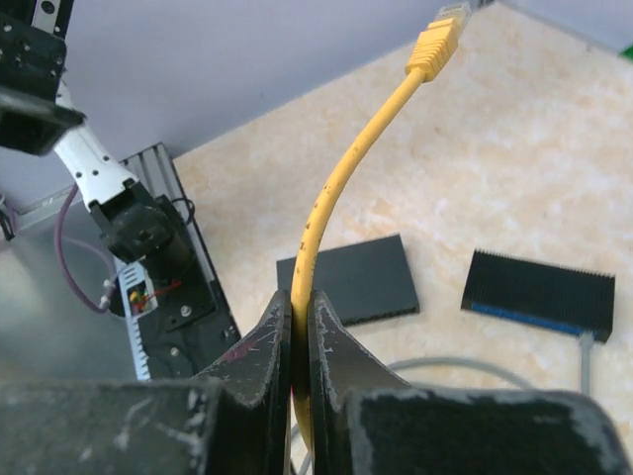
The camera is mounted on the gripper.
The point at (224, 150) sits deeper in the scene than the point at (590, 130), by 6.2 in.
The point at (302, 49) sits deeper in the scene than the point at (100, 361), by 10.3 in.
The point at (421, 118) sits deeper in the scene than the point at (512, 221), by 6.0 in.
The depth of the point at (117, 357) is 21.1 in.
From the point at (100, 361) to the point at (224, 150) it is 15.4 in.
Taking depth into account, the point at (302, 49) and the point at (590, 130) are 19.7 in apart.
